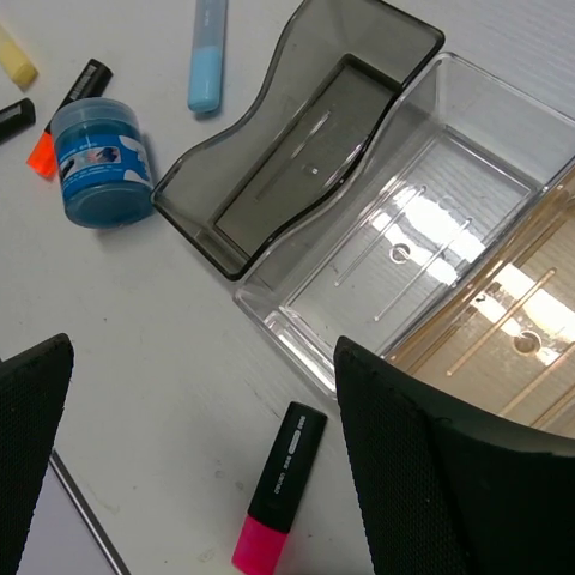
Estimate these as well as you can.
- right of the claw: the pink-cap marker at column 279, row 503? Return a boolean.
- true
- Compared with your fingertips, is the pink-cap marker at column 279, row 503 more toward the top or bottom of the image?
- bottom
